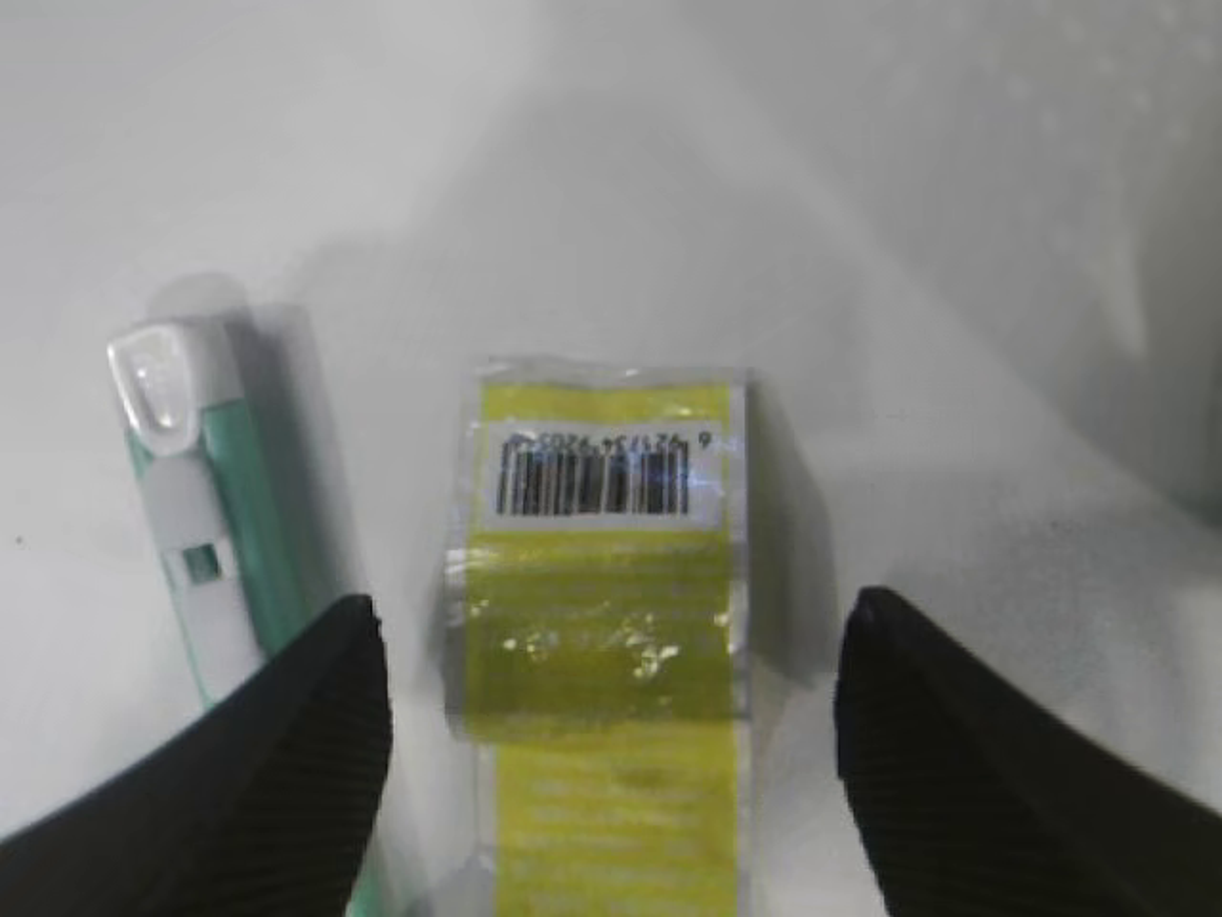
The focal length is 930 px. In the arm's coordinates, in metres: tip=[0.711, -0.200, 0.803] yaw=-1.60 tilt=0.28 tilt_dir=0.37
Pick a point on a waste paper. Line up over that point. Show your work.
Waste paper: pixel (604, 650)
Going straight down, the gripper lands at: (605, 619)
Offset right in the image ≈ 0.000 m
Offset up in the image ≈ -0.002 m
Image right, in the arm's axes = (cos(yaw), sin(yaw)) = (cos(-1.60), sin(-1.60)) = (-0.029, -1.000)
Image up, in the arm's axes = (-sin(yaw), cos(yaw)) = (1.000, -0.029)
Move = offset right · image right + offset up · image up = 0.000 · (-0.029, -1.000) + (-0.002) · (1.000, -0.029) = (-0.002, 0.000) m
Goal = tip + move = (0.711, -0.200) + (-0.002, 0.000) = (0.709, -0.200) m
Distance to move = √((-0.002)² + 0.000²) = 0.002 m
Lined up already (within 0.02 m)? 0.002 < 0.02, so yes
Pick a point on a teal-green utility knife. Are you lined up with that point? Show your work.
Teal-green utility knife: pixel (228, 554)
Going straight down, the gripper lands at: (605, 619)
Offset right in the image ≈ -0.048 m
Offset up in the image ≈ 0.009 m
Image right, in the arm's axes = (cos(yaw), sin(yaw)) = (cos(-1.60), sin(-1.60)) = (-0.029, -1.000)
Image up, in the arm's axes = (-sin(yaw), cos(yaw)) = (1.000, -0.029)
Move = offset right · image right + offset up · image up = -0.048 · (-0.029, -1.000) + 0.009 · (1.000, -0.029) = (0.010, 0.048) m
Goal = tip + move = (0.711, -0.200) + (0.010, 0.048) = (0.721, -0.152) m
Distance to move = √(0.010² + 0.048²) = 0.049 m
Lined up (within 0.02 m)? 0.049 ≥ 0.02, so no
